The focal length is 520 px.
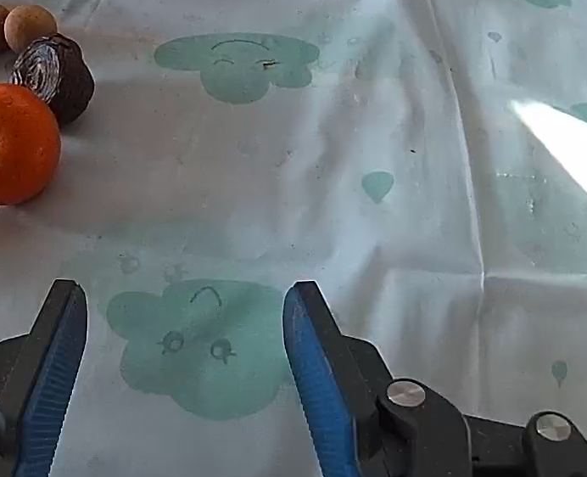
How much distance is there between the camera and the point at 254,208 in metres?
0.178

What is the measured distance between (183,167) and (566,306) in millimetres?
149

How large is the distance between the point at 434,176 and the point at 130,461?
14.0 cm

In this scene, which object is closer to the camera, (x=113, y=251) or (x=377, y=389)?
(x=377, y=389)

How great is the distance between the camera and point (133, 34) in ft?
0.707

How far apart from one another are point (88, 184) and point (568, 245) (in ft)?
0.598

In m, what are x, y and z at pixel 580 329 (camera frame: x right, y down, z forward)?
(0.105, 0.036, 0.168)

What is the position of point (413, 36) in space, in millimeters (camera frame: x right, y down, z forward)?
(60, -92, 229)

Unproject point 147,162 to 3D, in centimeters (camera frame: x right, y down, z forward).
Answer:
(-5.3, -2.7, 18.3)

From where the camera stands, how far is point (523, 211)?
18.8 cm

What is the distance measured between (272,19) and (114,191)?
11.4 centimetres

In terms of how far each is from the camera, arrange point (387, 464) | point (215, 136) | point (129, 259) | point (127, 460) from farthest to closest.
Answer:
point (215, 136) > point (129, 259) > point (127, 460) > point (387, 464)

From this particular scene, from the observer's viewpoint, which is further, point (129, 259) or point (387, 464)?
point (129, 259)

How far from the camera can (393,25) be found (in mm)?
231

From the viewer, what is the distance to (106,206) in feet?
0.566

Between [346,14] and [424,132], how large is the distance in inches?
3.04

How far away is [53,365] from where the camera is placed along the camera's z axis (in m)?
0.087

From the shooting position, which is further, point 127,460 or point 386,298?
point 386,298

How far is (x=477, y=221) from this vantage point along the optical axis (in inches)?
7.16

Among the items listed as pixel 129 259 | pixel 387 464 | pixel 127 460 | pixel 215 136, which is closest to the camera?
pixel 387 464

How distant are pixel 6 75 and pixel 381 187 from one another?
0.166 m

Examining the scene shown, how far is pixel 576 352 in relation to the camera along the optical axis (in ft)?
0.537

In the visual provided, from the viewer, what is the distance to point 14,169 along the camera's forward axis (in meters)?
0.148
